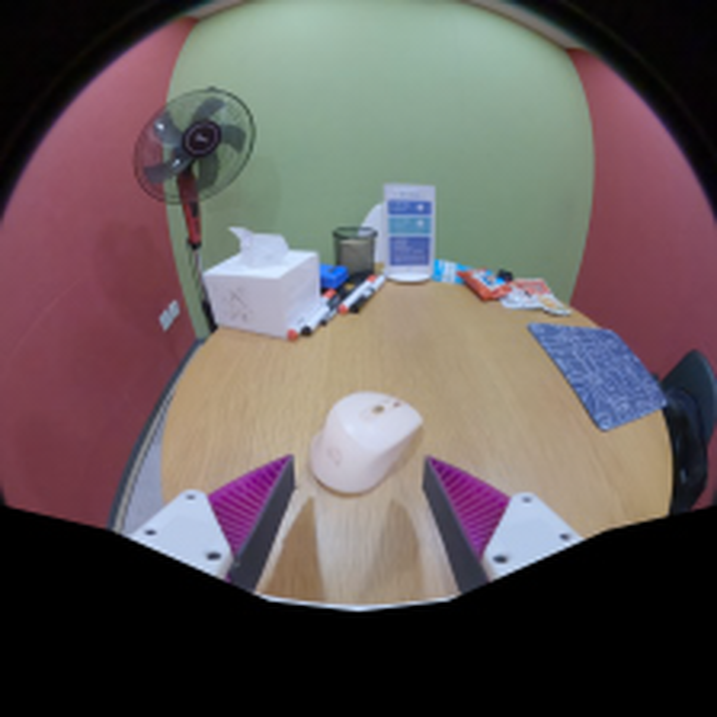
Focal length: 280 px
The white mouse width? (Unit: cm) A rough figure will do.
Looks like 7 centimetres.
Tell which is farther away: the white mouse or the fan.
The fan.
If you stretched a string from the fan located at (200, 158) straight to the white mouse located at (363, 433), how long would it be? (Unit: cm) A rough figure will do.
About 94 centimetres, straight-line.
